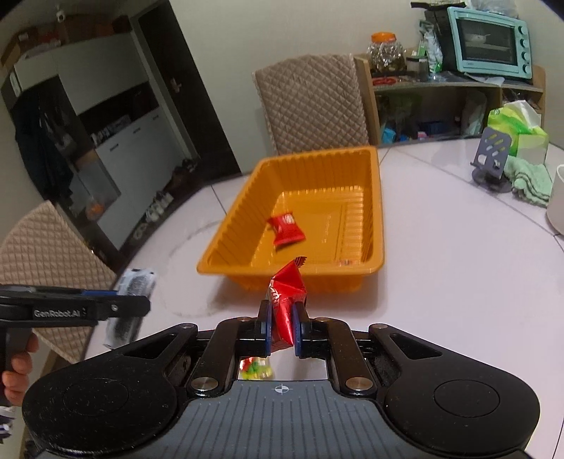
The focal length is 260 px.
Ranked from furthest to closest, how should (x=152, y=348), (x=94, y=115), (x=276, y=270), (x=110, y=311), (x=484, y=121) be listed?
(x=94, y=115) > (x=484, y=121) > (x=276, y=270) > (x=110, y=311) > (x=152, y=348)

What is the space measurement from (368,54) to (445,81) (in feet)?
1.205

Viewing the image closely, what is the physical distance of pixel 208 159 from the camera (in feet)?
9.931

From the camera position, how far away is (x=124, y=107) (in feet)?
7.041

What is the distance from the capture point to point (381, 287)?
291 mm

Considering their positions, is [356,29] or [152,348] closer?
[152,348]

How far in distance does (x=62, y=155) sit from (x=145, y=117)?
107.3cm

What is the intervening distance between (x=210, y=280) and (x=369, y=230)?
240 mm

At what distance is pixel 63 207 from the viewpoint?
5.447 feet

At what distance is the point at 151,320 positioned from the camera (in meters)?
0.360

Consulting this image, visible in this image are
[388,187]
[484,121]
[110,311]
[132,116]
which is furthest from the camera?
[132,116]

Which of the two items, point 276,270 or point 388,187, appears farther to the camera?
point 388,187

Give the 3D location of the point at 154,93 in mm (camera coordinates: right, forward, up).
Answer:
(-1495, 2458, 1769)

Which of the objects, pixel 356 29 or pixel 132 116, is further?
pixel 132 116

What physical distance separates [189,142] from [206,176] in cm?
72.7

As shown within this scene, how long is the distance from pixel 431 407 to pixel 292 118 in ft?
3.779

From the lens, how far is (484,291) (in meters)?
0.235

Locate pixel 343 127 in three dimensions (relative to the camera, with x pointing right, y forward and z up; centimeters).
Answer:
(26.6, 103.1, 49.8)

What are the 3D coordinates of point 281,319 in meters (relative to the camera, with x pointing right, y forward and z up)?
(0.000, 0.125, -0.036)

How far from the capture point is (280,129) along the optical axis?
1.076 metres

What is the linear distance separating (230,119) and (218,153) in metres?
1.843

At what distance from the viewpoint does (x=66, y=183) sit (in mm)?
1548

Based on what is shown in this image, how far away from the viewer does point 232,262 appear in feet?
1.159
